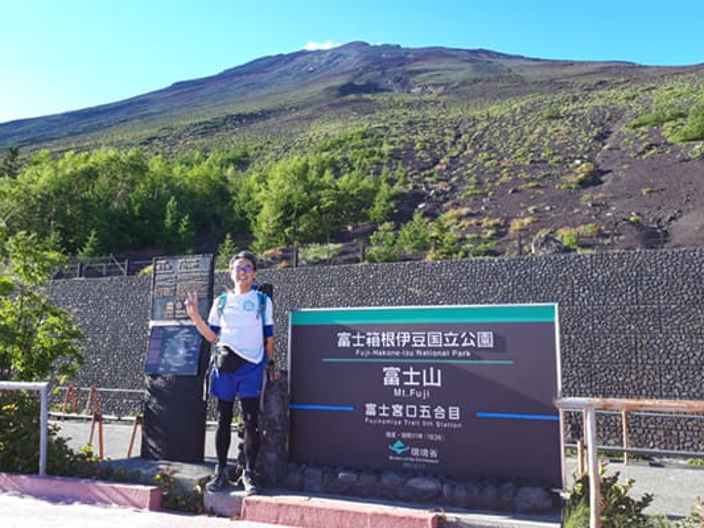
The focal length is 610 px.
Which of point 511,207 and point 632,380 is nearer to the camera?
point 632,380

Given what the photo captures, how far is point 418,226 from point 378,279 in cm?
1536

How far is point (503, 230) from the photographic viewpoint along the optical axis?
27569mm

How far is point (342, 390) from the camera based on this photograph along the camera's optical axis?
175 inches

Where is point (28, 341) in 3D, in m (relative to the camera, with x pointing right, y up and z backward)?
(-3.19, -0.76, -5.96)

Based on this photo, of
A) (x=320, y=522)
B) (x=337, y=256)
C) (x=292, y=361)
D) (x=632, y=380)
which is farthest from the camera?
(x=337, y=256)

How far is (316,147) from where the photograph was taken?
51.8 metres

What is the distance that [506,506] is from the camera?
12.3ft

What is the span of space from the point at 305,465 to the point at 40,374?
334cm

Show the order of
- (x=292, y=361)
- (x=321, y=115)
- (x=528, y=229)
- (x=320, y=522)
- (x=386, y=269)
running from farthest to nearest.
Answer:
1. (x=321, y=115)
2. (x=528, y=229)
3. (x=386, y=269)
4. (x=292, y=361)
5. (x=320, y=522)

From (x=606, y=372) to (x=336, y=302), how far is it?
5.77 m

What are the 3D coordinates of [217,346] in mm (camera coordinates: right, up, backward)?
(-971, -595, -4389)

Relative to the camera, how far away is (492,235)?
87.3 ft

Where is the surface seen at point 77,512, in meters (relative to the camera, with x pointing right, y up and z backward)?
(-1.80, -1.63, -3.97)

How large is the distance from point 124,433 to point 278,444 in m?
6.93

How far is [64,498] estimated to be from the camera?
433 cm

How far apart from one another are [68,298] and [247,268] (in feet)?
46.0

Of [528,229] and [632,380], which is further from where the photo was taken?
[528,229]

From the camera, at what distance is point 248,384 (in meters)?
4.25

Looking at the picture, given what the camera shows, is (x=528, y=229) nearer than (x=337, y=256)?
No

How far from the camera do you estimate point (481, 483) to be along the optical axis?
3903mm

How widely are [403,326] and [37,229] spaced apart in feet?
95.8

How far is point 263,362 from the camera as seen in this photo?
435 centimetres
